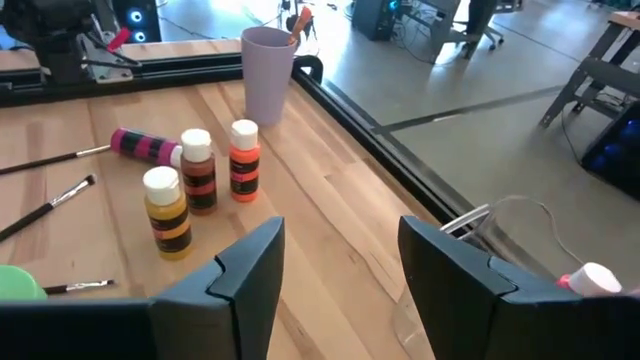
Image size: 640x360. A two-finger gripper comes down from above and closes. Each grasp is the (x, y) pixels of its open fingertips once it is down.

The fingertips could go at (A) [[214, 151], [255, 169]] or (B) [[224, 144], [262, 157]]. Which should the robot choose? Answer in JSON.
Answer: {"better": "B", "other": "slips"}

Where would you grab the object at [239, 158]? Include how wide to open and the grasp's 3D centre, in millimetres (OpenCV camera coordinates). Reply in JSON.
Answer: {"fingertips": [[219, 150], [268, 151]], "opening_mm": 52, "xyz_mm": [-81, -28, 354]}

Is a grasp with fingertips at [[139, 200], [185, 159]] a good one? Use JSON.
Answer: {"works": false, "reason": "slips"}

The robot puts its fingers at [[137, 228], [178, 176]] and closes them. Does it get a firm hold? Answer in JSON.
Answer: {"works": true}

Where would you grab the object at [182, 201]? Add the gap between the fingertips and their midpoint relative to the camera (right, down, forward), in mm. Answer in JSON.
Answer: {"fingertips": [[132, 211], [198, 197]], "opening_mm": 54, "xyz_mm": [-134, 24, 285]}

